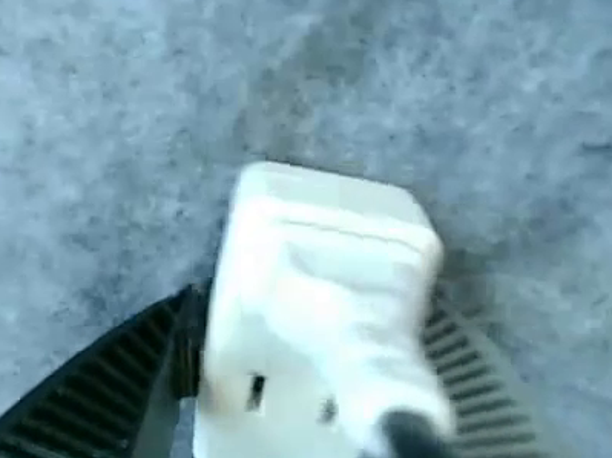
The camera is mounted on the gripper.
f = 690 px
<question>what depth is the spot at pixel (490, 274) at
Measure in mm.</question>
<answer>117 mm</answer>
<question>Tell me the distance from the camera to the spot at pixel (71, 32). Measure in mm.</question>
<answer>105 mm</answer>
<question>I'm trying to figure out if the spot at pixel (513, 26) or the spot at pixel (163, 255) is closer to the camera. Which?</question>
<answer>the spot at pixel (513, 26)</answer>
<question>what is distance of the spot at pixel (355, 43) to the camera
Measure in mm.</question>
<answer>102 mm</answer>
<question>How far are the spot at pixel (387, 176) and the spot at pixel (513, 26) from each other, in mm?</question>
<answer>28 mm</answer>
